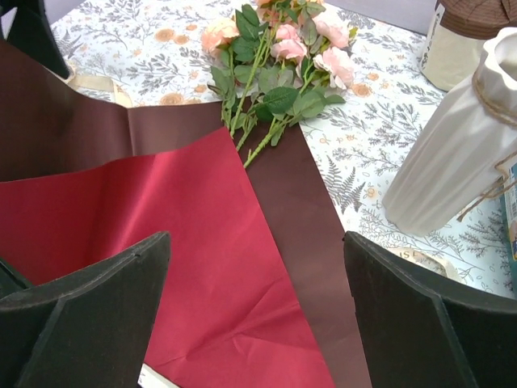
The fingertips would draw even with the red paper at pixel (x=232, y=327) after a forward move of 3 cm.
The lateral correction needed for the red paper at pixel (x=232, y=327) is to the left.
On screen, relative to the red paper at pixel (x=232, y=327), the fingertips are higher.
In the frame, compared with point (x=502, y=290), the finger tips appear higher.
